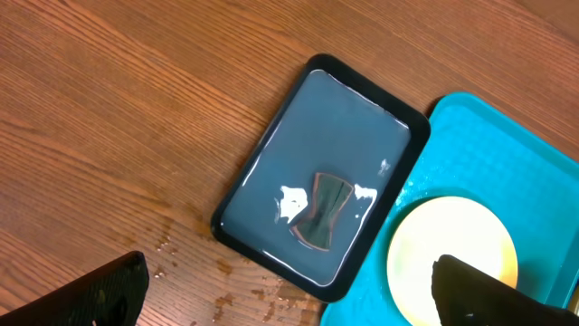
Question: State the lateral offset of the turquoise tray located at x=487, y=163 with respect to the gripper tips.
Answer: 290 mm right.

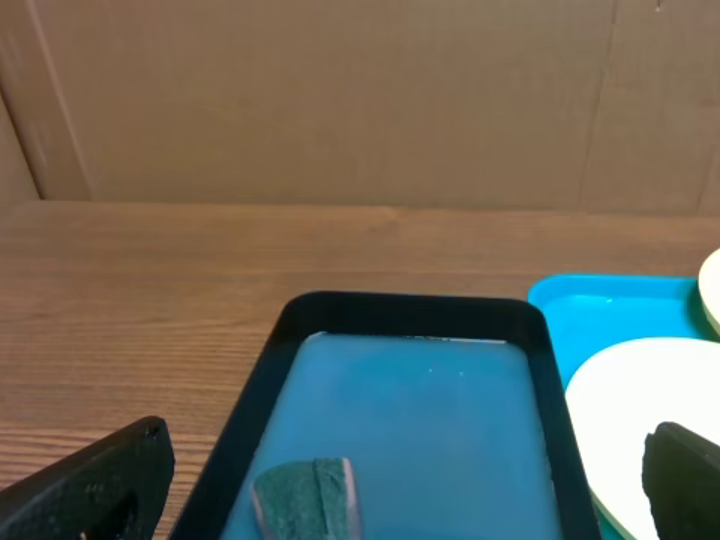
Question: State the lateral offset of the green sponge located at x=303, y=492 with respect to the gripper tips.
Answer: 51 mm left.

